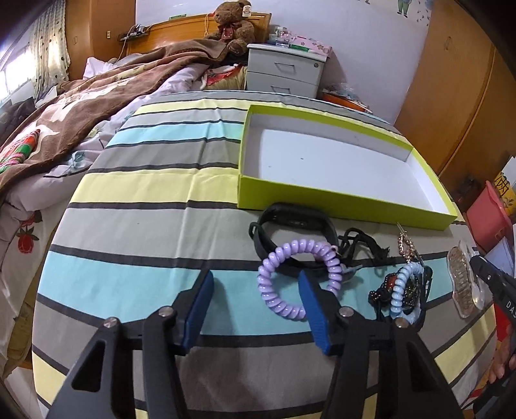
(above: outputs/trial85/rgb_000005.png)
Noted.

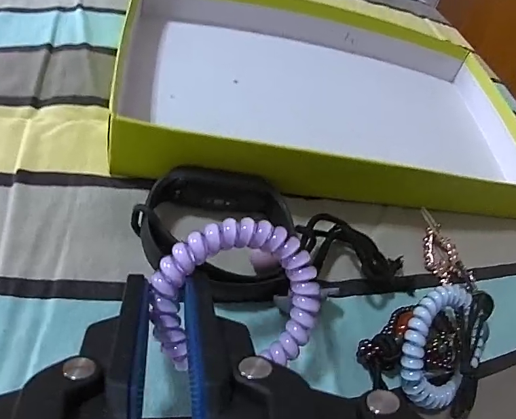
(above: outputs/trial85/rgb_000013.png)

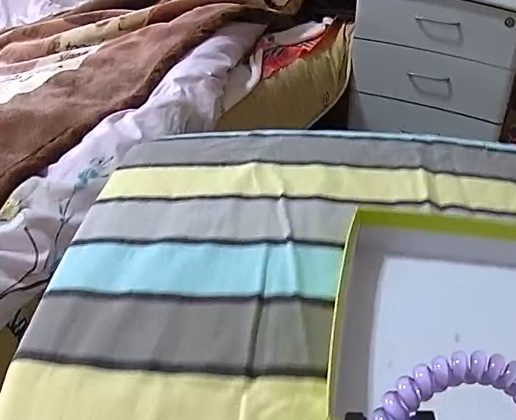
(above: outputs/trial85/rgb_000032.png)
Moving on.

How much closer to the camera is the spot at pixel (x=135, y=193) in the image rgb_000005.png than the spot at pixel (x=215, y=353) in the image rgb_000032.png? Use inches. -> 3.1 inches.
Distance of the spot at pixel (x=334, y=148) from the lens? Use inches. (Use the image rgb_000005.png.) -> 9.3 inches.
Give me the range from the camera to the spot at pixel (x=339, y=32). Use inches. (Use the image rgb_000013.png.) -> 11.4 inches.
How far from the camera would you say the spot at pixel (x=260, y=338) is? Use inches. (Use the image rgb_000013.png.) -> 6.0 inches.
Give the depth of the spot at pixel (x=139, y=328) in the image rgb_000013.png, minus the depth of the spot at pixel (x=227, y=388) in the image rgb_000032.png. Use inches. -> -5.2 inches.
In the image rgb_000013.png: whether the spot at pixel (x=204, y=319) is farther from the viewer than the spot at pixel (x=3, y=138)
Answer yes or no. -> No.
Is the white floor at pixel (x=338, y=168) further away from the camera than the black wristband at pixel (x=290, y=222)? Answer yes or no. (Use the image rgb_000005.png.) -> Yes.
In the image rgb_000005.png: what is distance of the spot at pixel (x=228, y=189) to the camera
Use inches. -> 6.8 inches.
